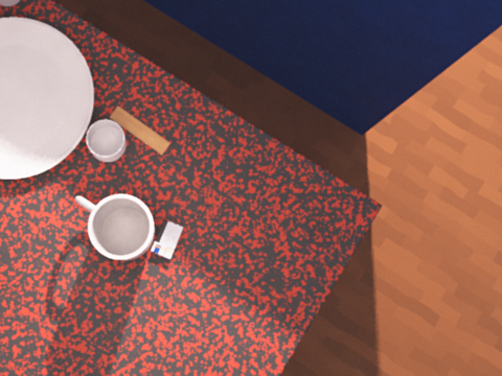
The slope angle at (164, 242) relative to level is 0 deg.
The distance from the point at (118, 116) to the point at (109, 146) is 0.050 m.
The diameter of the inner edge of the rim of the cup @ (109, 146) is 0.054 m.
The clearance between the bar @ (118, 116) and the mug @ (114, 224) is 0.090 m.
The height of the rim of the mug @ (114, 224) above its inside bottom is 0.115 m.
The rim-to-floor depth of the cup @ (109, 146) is 0.042 m.
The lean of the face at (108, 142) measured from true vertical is 90 deg.
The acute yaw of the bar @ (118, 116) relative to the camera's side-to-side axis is 35 deg.
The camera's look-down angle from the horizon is 80 deg.
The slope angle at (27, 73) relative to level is 0 deg.
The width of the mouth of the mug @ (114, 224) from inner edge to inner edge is 0.080 m.
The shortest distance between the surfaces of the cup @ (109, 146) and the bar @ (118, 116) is 0.007 m.
